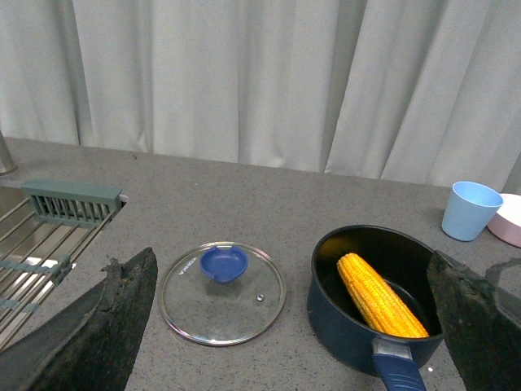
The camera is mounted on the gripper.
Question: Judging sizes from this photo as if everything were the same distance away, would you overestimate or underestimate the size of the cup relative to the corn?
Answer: underestimate

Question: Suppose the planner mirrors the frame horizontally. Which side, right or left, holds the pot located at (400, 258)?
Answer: left

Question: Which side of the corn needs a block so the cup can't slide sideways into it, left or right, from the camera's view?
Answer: right

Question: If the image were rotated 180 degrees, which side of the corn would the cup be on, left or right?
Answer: left

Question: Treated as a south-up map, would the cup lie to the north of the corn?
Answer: no

